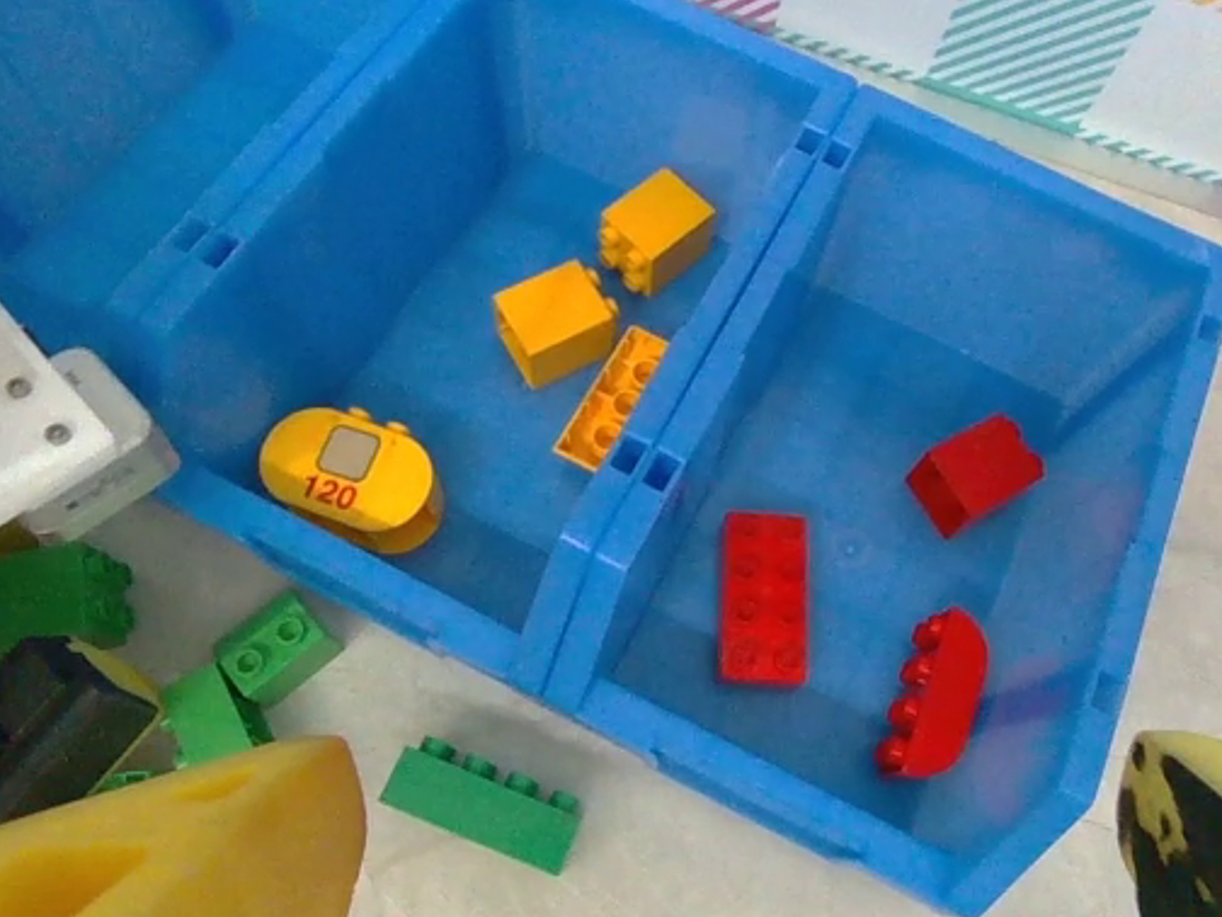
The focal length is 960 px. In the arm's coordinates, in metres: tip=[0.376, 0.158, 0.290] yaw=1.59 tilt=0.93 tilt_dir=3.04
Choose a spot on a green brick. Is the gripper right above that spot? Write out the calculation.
Green brick: pixel (442, 787)
Going straight down, the gripper lands at: (621, 864)
Error right in the image ≈ -0.061 m
Error up in the image ≈ 0.022 m
Image right, in the arm's axes = (cos(yaw), sin(yaw)) = (cos(1.59), sin(1.59)) = (-0.019, 1.000)
Image up, in the arm's axes = (-sin(yaw), cos(yaw)) = (-1.000, -0.019)
Move = error right × image right + error up × image up = -0.061 × (-0.019, 1.000) + 0.022 × (-1.000, -0.019) = (-0.021, -0.061) m
New position = tip + move = (0.376, 0.158) + (-0.021, -0.061) = (0.355, 0.097) m
Distance to move = √((-0.021)² + (-0.061)²) = 0.065 m
Lined up (within 0.02 m)? 0.065 ≥ 0.02, so no
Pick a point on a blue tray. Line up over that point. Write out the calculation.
Blue tray: pixel (944, 287)
Going straight down, the gripper lands at: (621, 864)
Error right in the image ≈ 0.123 m
Error up in the image ≈ 0.220 m
Image right, in the arm's axes = (cos(yaw), sin(yaw)) = (cos(1.59), sin(1.59)) = (-0.019, 1.000)
Image up, in the arm's axes = (-sin(yaw), cos(yaw)) = (-1.000, -0.019)
Move = error right × image right + error up × image up = 0.123 × (-0.019, 1.000) + 0.220 × (-1.000, -0.019) = (-0.222, 0.119) m
New position = tip + move = (0.376, 0.158) + (-0.222, 0.119) = (0.154, 0.277) m
Distance to move = √((-0.222)² + 0.119²) = 0.252 m
Lined up already (within 0.02 m)? 0.252 ≥ 0.02, so no
